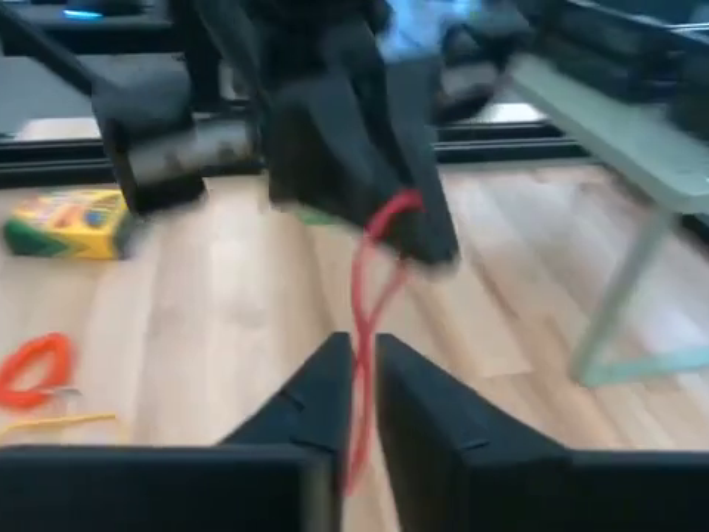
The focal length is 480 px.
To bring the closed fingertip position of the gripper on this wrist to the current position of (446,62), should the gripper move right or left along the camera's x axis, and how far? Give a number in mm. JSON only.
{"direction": "right", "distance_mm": 36}

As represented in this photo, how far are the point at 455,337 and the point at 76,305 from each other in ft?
0.973

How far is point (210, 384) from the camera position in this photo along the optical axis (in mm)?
318

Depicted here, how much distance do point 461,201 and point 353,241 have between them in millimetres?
143

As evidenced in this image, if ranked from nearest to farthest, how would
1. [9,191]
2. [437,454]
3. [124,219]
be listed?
[437,454] < [124,219] < [9,191]

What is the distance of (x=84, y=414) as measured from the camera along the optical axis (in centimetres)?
29.1

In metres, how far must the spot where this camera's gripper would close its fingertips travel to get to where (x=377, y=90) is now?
0.112

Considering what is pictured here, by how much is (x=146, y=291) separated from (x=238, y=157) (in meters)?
0.238

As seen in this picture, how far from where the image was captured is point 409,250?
0.165 meters

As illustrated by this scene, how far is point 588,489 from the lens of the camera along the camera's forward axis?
36mm

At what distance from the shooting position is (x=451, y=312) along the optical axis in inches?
15.41

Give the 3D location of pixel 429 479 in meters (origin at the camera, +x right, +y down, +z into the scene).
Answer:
(0.011, 0.030, 0.069)

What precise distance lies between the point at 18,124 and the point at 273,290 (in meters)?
0.455

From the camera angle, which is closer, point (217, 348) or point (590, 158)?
point (217, 348)

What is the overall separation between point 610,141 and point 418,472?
28.9cm

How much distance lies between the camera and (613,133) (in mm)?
309

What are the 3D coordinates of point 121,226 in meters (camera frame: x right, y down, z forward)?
(-0.207, -0.035, 0.412)

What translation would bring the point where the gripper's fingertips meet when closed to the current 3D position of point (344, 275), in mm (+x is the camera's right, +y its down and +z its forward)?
(-13, -11, 308)

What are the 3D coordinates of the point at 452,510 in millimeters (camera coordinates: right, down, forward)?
(12, 31, 60)

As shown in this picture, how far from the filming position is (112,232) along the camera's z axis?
39.8cm

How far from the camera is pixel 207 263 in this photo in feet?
1.361

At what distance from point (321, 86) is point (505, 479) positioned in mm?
156

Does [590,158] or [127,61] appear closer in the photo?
[590,158]

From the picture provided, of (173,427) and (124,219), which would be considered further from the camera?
(124,219)

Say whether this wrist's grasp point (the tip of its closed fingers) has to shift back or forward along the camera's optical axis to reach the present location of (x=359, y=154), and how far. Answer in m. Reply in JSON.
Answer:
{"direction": "forward", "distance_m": 0.059}

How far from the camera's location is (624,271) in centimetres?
29.3

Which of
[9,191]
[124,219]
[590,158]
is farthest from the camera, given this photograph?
[590,158]
